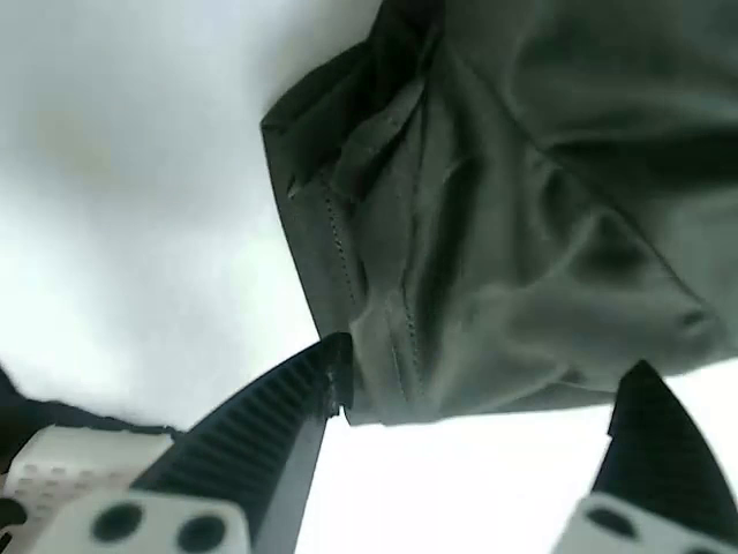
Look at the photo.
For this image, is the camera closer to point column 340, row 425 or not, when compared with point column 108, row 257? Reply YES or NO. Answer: NO
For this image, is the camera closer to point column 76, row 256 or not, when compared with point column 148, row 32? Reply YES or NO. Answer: NO
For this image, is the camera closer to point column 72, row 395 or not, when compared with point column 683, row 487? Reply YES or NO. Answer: NO
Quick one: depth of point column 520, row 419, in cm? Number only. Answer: 18.0
